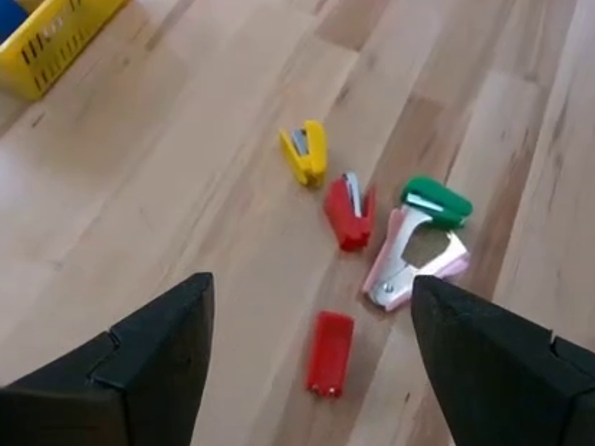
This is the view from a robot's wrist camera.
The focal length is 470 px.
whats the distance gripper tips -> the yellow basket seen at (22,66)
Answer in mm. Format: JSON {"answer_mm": 258}
